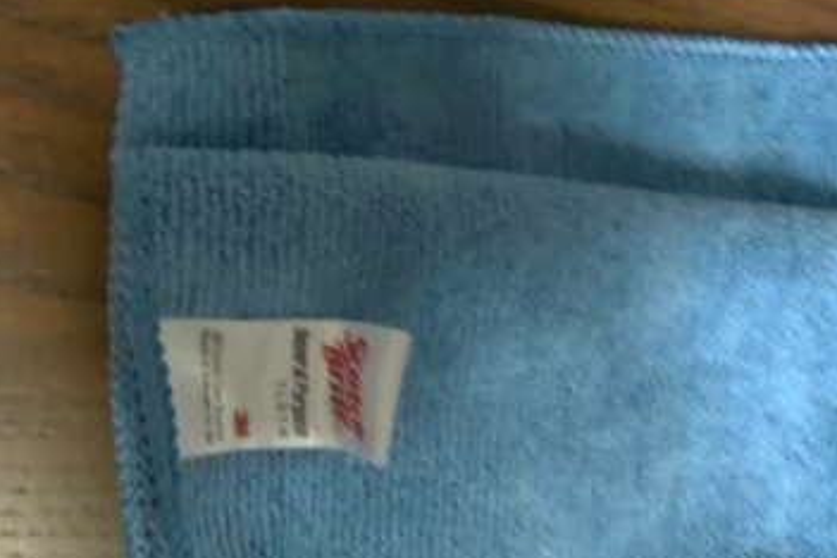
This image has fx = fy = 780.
Roughly how long would you say the white tag at (282, 382) is? Answer: 34 mm
What's the actual width across the white tag at (282, 382)? Answer: 20 mm
What's the range from the camera to the white tag at (282, 382)? Answer: 119 mm
